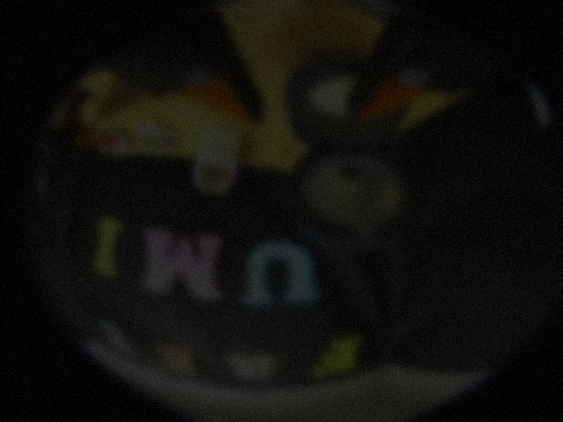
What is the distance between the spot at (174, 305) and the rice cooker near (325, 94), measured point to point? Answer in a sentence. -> That's roughly 95.2 cm.
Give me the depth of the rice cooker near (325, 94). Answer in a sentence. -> The camera is 32.5 cm from the rice cooker near (325, 94).
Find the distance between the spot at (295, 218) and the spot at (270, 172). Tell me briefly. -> About 27.1 cm, straight-line.
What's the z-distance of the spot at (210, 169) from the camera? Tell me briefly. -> Looks like 50.1 cm.
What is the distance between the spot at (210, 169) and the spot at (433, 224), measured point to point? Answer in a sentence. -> My estimate is 96.8 cm.
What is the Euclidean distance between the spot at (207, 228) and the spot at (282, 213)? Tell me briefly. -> 33.6 cm or so.
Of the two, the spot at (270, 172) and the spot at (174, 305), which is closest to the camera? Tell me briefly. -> Looks like the spot at (174, 305).
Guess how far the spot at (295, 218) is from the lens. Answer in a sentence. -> The depth is 84.1 cm.
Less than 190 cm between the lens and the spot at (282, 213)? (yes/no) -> yes
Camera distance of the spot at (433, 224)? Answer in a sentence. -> The spot at (433, 224) sits about 67.9 cm away.
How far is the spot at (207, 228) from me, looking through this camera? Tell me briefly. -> Close to 73.7 cm.
